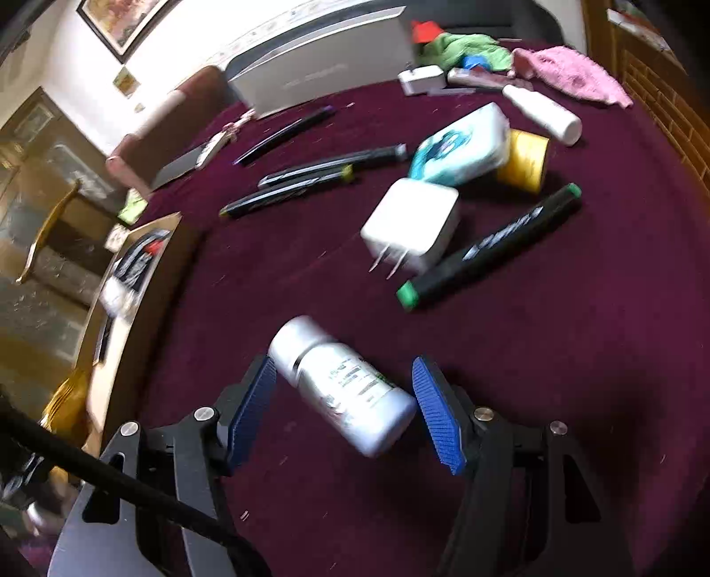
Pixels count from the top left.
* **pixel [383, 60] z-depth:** 26.0 cm
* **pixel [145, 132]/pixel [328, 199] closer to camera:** pixel [328, 199]
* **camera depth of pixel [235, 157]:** 35.3 cm
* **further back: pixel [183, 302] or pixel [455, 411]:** pixel [183, 302]
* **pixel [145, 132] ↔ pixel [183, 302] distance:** 138.3 cm
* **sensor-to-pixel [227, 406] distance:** 7.9 cm
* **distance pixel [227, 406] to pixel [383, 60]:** 39.8 cm
